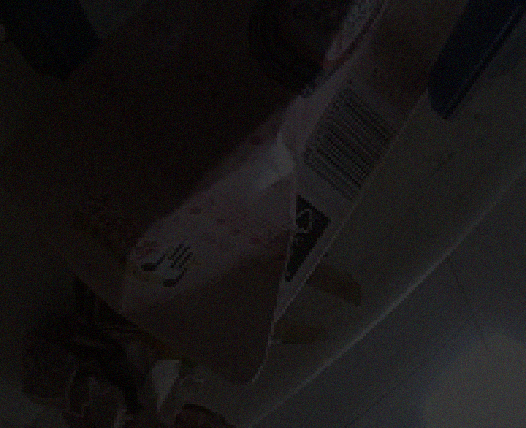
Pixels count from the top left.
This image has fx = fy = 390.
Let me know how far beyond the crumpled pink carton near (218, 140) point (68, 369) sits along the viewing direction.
Approximately 3.7 centimeters.
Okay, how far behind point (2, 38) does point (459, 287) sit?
Approximately 74.2 centimeters.
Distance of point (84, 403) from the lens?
Approximately 11.1 centimeters.
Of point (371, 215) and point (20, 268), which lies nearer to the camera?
Point (20, 268).
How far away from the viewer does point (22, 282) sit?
Approximately 13.4 centimeters.
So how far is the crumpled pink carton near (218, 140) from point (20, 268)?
Approximately 11.1 centimeters.
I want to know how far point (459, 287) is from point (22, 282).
Approximately 87.9 centimeters.
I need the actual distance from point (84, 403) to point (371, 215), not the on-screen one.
Approximately 13.6 centimeters.
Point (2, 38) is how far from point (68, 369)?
Approximately 9.9 centimeters.
